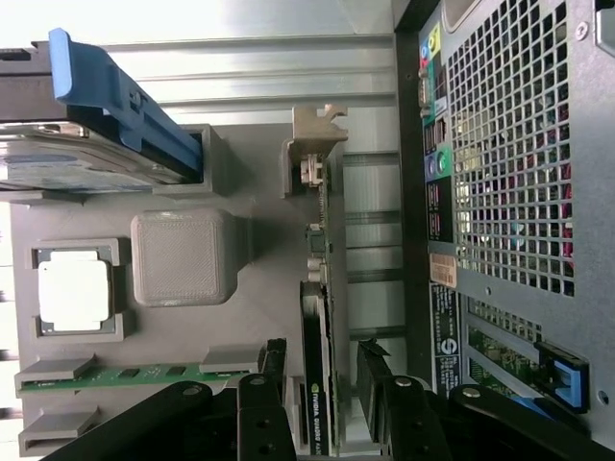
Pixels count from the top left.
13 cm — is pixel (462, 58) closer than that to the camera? No
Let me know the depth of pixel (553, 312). I'd say 12.8 cm.
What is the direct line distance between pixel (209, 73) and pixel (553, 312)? Around 23.8 cm.
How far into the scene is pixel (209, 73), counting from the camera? Maybe 25.4 cm.
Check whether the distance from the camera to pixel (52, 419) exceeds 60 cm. No
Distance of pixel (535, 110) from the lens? It's roughly 13.3 cm from the lens.
